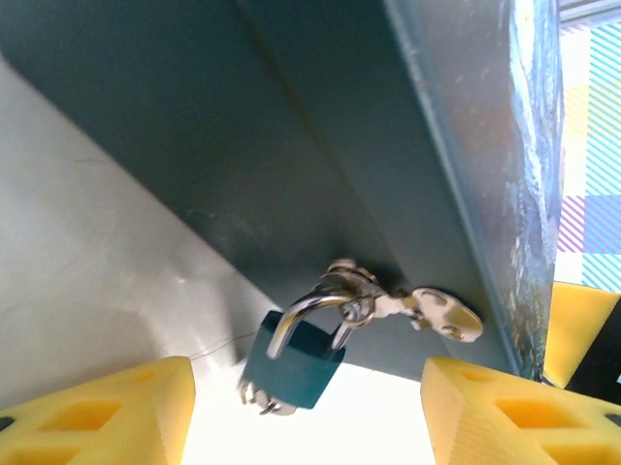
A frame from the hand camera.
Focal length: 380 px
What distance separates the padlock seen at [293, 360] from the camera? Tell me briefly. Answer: 3.7 inches.
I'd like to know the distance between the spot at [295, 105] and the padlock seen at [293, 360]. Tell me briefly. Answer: About 2.6 inches.
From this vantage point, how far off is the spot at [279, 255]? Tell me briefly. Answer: About 3.7 inches.
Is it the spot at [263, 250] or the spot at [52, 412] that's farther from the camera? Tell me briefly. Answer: It's the spot at [263, 250].
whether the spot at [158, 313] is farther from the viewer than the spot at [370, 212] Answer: Yes.
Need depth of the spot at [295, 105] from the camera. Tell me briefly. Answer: Around 2.1 inches.
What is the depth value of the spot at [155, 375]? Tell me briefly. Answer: It's roughly 3.1 inches from the lens.
